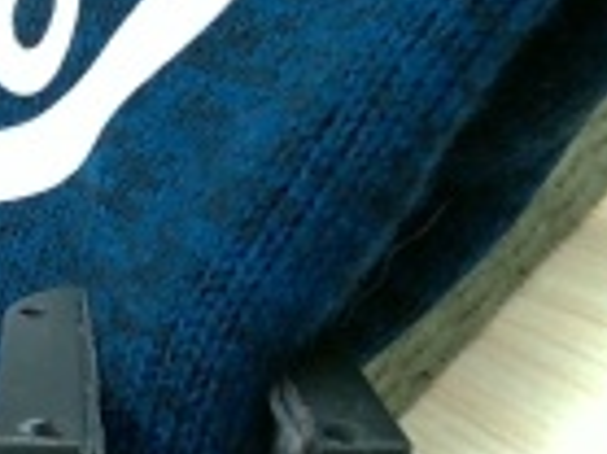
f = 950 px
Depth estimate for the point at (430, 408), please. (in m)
0.353 metres
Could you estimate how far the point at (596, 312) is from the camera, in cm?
35.9 centimetres
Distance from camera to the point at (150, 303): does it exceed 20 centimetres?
No
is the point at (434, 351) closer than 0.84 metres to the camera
Yes
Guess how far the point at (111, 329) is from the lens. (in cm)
9.8 centimetres
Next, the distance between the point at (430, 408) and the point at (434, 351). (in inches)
0.8 inches
